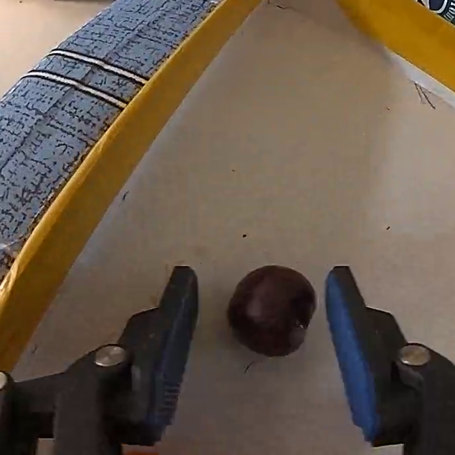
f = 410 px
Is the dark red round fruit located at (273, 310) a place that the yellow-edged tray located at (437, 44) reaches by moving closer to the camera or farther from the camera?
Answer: Closer.
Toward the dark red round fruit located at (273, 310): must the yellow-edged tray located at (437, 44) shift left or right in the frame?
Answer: Left.
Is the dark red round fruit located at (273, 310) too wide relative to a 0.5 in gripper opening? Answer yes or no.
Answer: Yes.
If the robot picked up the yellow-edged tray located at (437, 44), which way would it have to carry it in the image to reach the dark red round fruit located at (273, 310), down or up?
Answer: Down.
